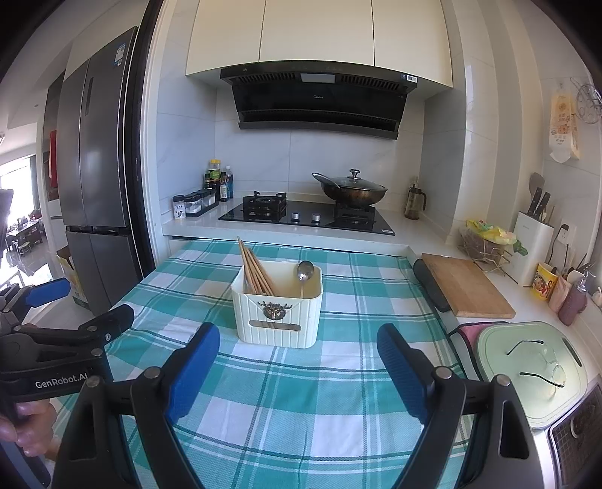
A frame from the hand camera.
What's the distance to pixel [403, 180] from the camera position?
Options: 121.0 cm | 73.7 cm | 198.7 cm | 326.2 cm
121.0 cm
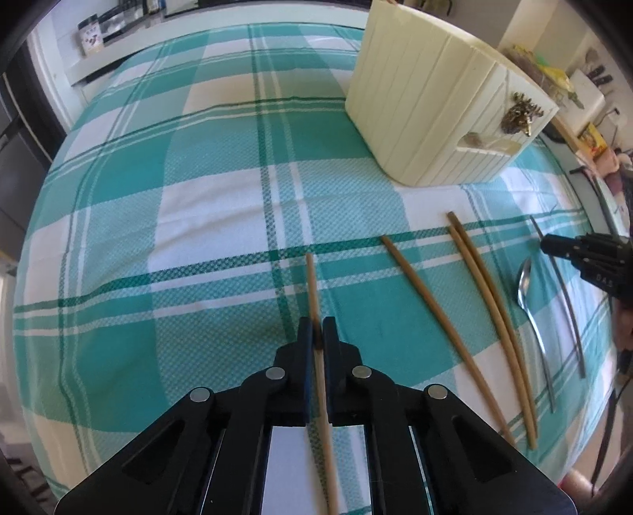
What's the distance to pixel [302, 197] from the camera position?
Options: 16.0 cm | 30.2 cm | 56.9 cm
16.0 cm
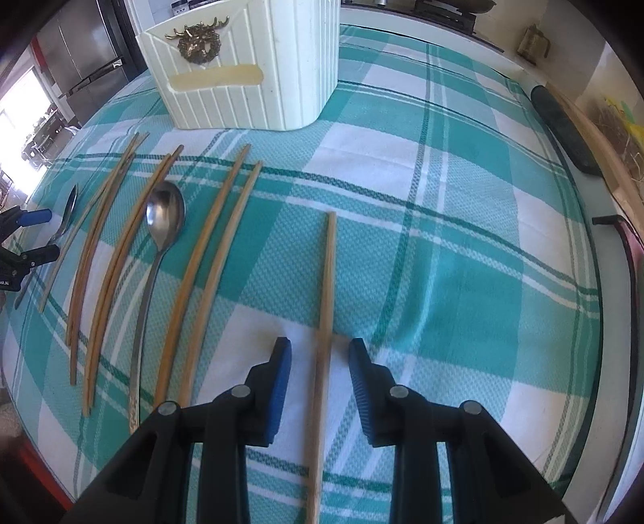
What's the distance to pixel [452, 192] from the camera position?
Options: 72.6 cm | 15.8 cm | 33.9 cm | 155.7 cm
15.8 cm
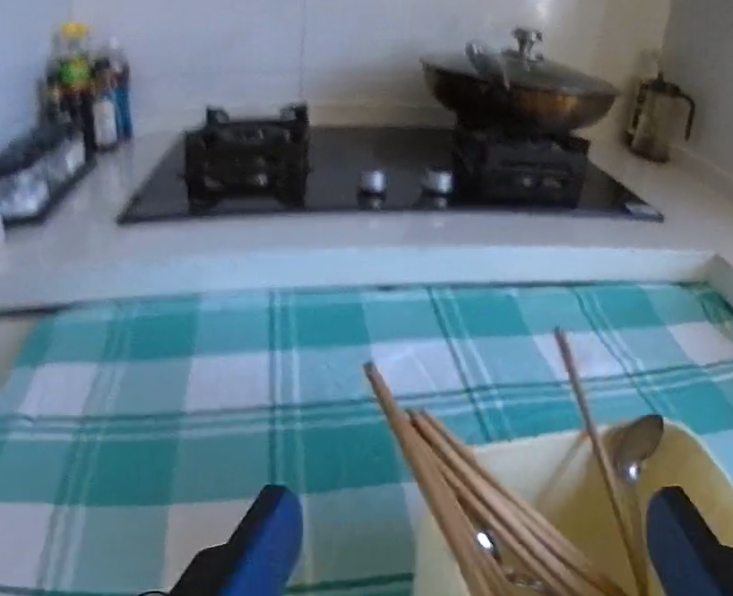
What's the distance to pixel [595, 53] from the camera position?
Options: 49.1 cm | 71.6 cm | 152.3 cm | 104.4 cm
104.4 cm
